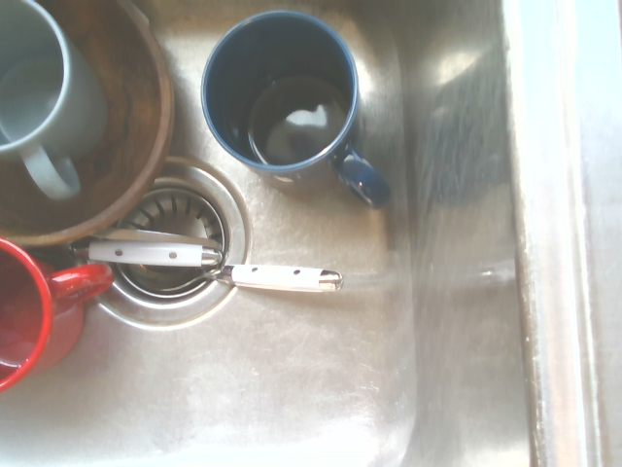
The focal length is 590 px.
**Question:** Depth of the spot at pixel (170,279) from the viewer?
**Answer:** 40.8 cm

**Question:** camera to the spot at pixel (386,159) distance pls
**Answer:** 39.8 cm

**Question:** How far away does the spot at pixel (176,58) sit from the point where this was shot?
**Answer:** 40.9 cm

**Question:** Tell me if the spot at pixel (93,194) is beyond 90 cm from the camera.
**Answer:** nope

**Question:** How far back from the lens is the spot at pixel (88,192)?
**Answer:** 39.4 cm

**Question:** Let me know the depth of the spot at pixel (138,145).
**Answer:** 39.4 cm

**Question:** Guess how far the spot at pixel (207,147) is from the lens.
**Answer:** 40.6 cm

